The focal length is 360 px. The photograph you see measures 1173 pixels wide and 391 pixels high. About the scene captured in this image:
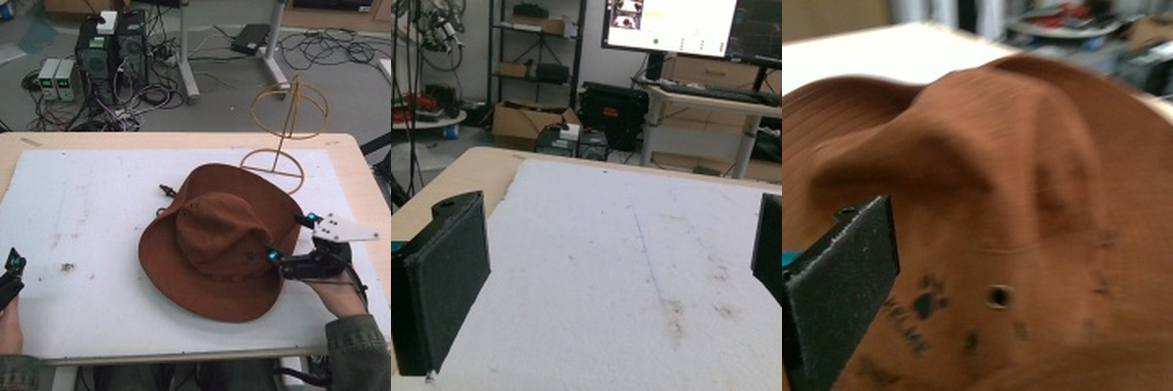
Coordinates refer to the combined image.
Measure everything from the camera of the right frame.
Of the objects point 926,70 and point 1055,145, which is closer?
point 1055,145

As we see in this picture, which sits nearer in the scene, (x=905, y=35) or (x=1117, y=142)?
(x=1117, y=142)

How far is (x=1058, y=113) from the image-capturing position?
164 millimetres

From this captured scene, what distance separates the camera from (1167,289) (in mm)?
192

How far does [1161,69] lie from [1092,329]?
5.225 ft

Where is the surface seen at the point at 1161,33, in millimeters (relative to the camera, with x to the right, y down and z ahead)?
(1216, -1080, 2217)

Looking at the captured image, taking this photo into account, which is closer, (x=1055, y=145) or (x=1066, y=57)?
(x=1055, y=145)

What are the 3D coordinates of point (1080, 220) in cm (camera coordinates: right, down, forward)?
(5.4, 1.3, 18.0)

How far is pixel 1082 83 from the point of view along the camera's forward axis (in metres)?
0.28

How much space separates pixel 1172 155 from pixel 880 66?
40.0 centimetres

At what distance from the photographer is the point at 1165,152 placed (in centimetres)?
24.9

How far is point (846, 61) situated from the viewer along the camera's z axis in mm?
511

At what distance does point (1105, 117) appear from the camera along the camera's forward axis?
0.892 ft

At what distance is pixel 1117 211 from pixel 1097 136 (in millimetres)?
66

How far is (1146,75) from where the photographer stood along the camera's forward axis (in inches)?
55.05

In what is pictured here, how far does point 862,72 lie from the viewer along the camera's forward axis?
0.48 meters

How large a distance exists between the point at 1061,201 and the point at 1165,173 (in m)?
0.12

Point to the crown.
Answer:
(999, 178)
